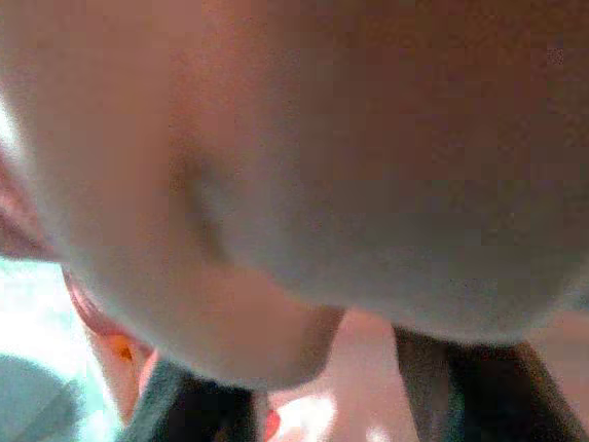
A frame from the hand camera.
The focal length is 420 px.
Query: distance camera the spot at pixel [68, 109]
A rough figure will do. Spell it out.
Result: six centimetres
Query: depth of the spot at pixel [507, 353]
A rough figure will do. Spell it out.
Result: six centimetres
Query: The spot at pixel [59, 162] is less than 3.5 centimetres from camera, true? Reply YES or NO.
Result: NO
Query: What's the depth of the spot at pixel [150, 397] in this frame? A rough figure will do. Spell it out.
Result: six centimetres
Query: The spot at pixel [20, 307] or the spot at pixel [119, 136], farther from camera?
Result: the spot at pixel [20, 307]
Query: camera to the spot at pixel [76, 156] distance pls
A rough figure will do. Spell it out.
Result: six centimetres
